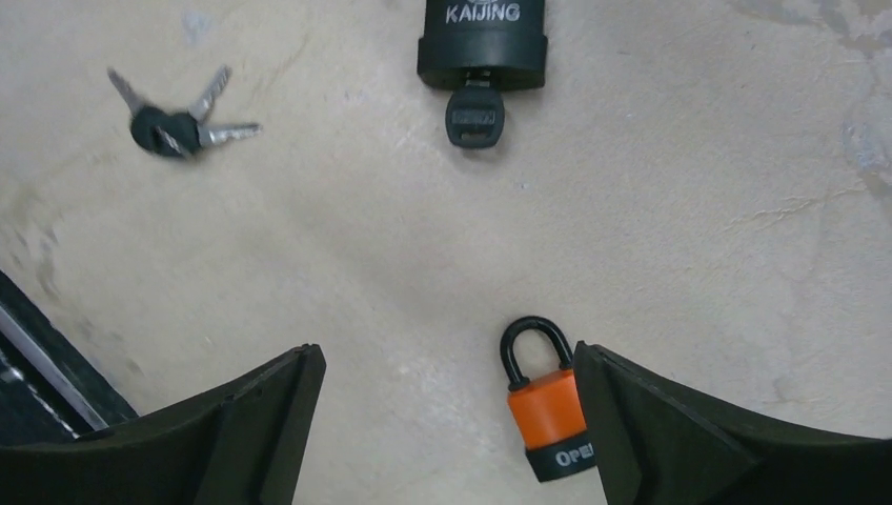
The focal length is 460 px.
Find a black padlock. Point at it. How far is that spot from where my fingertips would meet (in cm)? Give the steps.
Where the fingertips would meet: pixel (448, 340), depth ≈ 14.8 cm
Black padlock: pixel (484, 41), depth ≈ 19.0 cm
Forward = object depth - fingertip depth = 19.0 - 14.8 = 4.2 cm
Right of the fingertips ≈ 1.4 cm
Down from the fingertips ≈ -11.7 cm
Straight-line distance = √(forward² + right² + down²) = √(4.2² + 1.4² + (-11.7)²) = 12.5 cm
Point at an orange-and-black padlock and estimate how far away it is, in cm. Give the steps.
Location: (543, 399)
Edge pixels: (525, 317), (562, 476)
Size in pixels = √((562 - 525)² + (476 - 317)²) = 163 px
Real size ≈ 7.3 cm
Distance = focal length × real size / size in pixels = 460 × 7.3 / 163 = 20.6 cm
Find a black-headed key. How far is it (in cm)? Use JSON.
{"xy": [171, 136], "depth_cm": 22.4}
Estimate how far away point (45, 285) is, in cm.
25.7
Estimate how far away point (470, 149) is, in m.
0.223
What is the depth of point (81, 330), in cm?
25.7
